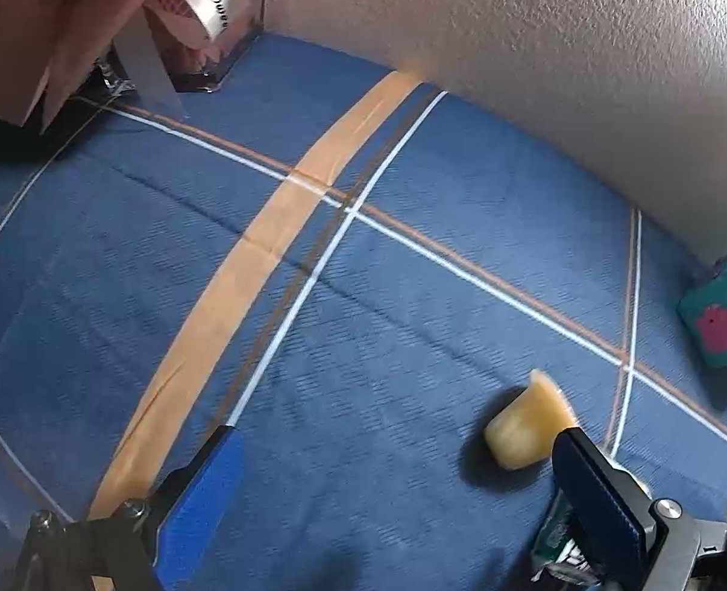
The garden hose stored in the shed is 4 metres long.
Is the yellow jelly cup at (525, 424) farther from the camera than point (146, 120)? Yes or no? no
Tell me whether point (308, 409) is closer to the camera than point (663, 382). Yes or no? yes
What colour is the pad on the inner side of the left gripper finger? Bright blue
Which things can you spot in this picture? I can see a two-fingered gripper, a patterned cloth, a small cup-shaped item, a dark green and white object, a teal item with a pink patch, some pinkish items and a textured wall.
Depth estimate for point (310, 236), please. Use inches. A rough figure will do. 8
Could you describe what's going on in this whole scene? A gripper with two padded fingers is held over a blue cloth patterned with white and orange-brown lines. A small yellowish cup-shaped item lies near the right finger, partly hiding a dark green and white object. A pale textured wall runs along the top right, with pinkish items in the upper left corner.
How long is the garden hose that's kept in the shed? The garden hose in the shed is 4 metres long.
